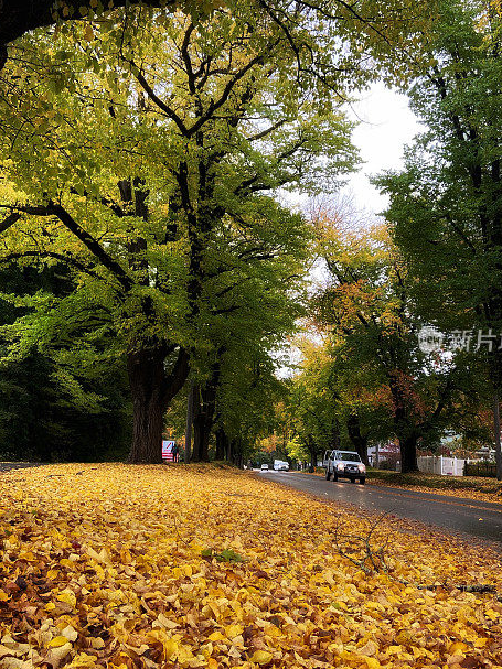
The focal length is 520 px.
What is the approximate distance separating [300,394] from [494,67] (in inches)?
1218

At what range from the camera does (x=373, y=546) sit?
6403mm

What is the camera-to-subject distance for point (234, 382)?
79.9ft

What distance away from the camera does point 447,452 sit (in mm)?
48315

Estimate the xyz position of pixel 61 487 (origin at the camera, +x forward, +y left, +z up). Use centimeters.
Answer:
(868, 310, -252)

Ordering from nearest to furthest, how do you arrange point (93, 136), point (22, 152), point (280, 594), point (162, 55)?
point (280, 594) → point (22, 152) → point (93, 136) → point (162, 55)

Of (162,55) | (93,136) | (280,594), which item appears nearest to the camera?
(280,594)

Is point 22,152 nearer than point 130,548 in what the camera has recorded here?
No

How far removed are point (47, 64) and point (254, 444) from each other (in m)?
58.4

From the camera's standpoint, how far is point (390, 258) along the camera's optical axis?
2831 centimetres

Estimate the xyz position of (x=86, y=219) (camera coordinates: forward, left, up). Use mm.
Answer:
(10801, 3331, 2330)

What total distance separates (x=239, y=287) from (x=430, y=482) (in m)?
16.0

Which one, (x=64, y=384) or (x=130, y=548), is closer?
(x=130, y=548)

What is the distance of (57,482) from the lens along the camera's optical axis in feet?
31.6

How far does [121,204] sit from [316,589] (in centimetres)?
1334

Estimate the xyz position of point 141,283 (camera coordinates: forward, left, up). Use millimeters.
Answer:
(14275, 2942, 1369)

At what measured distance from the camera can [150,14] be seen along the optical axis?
17.4 feet

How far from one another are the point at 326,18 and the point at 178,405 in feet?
92.2

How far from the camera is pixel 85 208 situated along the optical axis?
10198 millimetres

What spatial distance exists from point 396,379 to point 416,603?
2302 cm

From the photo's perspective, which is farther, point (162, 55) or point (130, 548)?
point (162, 55)

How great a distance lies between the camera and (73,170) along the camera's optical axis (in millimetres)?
6376

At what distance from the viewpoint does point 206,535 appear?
5583mm
